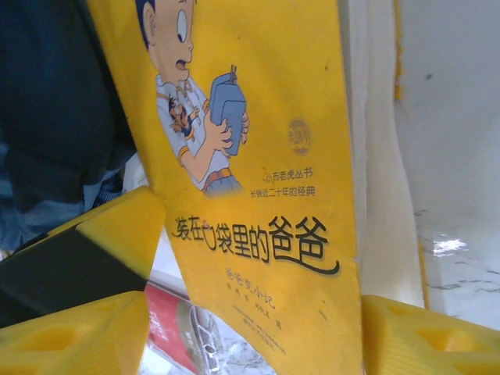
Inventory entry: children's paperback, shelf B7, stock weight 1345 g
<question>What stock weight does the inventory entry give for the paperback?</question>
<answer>1345 g</answer>
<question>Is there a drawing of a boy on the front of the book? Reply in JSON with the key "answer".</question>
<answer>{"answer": "yes"}</answer>
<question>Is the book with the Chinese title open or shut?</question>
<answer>The book is shut.</answer>
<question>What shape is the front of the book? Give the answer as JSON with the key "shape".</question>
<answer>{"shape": "rectangle"}</answer>
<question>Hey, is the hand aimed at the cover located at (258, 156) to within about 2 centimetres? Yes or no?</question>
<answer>No.</answer>
